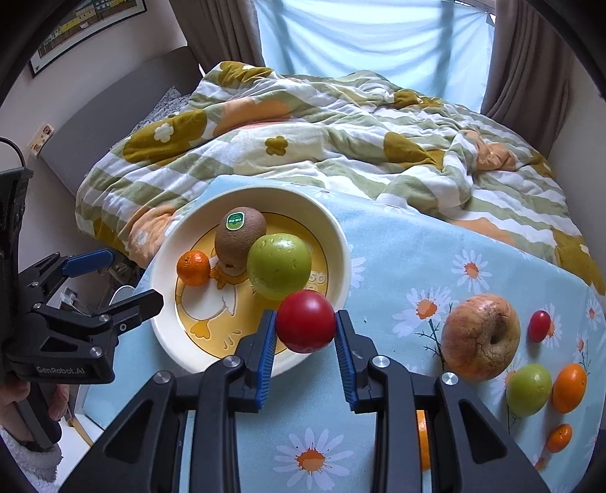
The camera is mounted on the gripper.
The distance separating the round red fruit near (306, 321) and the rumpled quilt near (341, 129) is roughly 25 in.
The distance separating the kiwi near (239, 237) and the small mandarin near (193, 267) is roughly 2 in.
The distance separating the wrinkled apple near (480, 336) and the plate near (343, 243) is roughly 5 in.
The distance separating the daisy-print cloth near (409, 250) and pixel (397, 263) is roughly 1 in.
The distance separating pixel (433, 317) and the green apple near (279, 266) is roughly 6 in.
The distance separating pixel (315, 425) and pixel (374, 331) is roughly 4 in.
